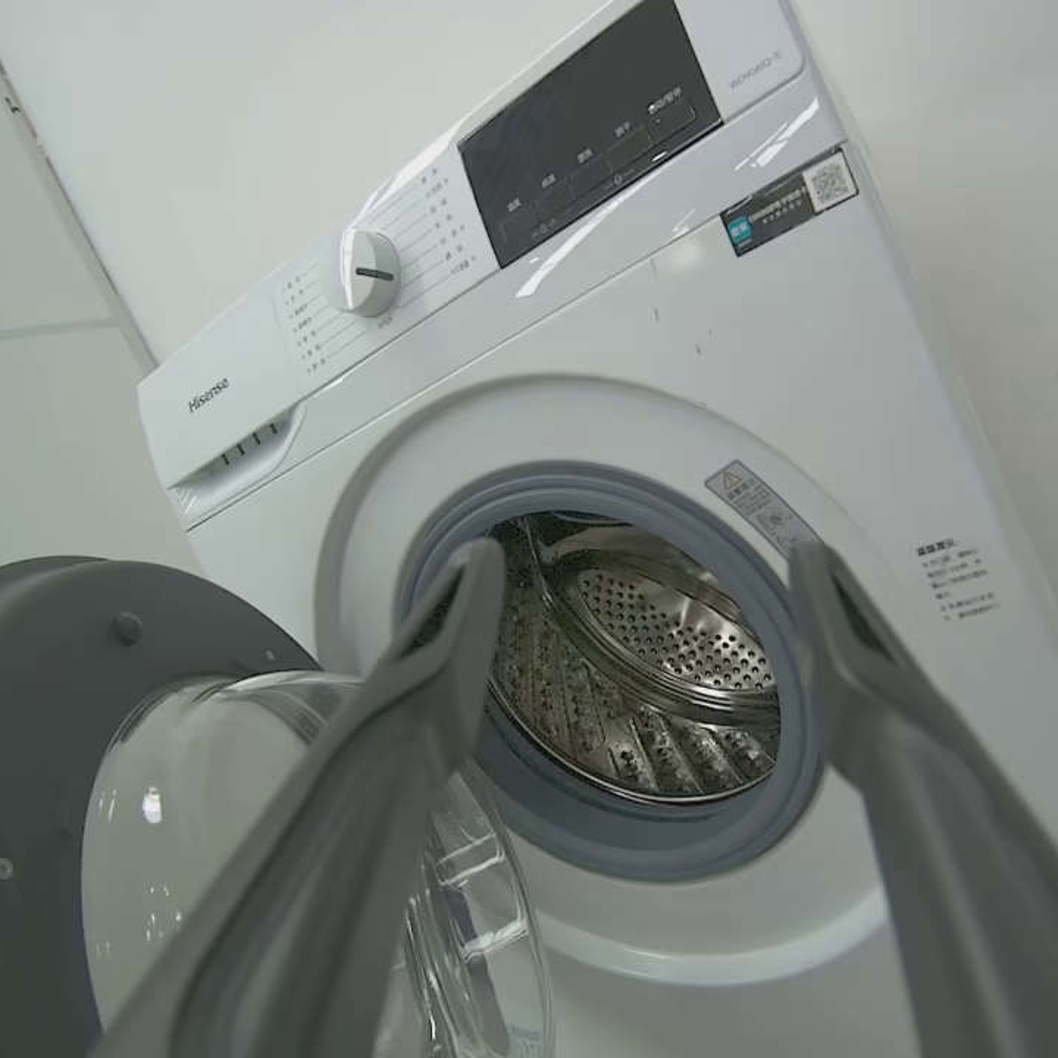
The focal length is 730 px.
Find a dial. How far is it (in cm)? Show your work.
Location: (365, 276)
Endpoints: (351, 312), (377, 233)
Apparent size = sqrt((377 - 351)^2 + (312 - 233)^2) = 83 px
Real size ≈ 5.3 cm
Distance from the camera = focal length * real size / apparent size = 730 * 5.3 / 83 = 46.6 cm
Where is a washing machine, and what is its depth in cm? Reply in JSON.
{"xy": [587, 376], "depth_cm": 43.1}
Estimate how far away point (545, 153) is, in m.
0.407
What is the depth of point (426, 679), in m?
0.085
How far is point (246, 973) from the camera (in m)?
0.057
